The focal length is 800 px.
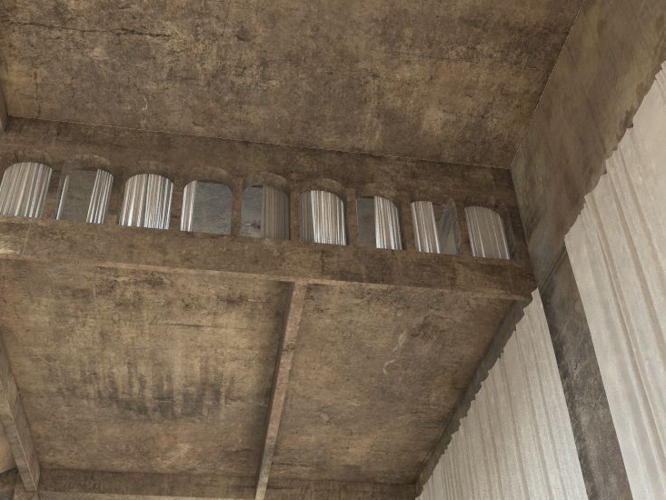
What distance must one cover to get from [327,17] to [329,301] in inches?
160

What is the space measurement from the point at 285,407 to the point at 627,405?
7.65 meters

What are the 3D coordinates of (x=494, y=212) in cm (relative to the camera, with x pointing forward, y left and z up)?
(1351, -267, 60)

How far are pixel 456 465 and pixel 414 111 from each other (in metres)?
6.20

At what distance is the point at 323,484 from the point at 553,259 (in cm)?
823

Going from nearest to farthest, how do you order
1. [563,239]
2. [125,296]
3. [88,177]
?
[563,239] < [125,296] < [88,177]

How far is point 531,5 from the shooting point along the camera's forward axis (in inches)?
460

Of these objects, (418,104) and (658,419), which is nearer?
(658,419)

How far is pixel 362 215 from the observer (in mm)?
17318

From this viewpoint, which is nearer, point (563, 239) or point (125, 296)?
point (563, 239)

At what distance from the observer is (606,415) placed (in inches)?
370

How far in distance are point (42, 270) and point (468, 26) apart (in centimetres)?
705

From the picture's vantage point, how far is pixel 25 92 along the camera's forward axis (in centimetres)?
1238

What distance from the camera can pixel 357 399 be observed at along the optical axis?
14.8 metres

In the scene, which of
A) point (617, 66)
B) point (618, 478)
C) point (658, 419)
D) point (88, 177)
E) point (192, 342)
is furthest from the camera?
point (88, 177)

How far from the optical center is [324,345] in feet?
44.4

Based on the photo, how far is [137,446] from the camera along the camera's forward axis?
51.9 feet

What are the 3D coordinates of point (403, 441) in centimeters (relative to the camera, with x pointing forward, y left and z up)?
(1602, -146, -390)

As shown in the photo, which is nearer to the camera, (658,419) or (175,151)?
(658,419)

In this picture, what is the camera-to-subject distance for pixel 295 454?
16268 mm

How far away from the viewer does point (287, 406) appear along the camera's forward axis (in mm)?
14905

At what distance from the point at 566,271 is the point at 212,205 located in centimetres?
831

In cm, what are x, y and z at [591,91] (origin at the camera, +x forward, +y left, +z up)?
(1104, -340, 205)
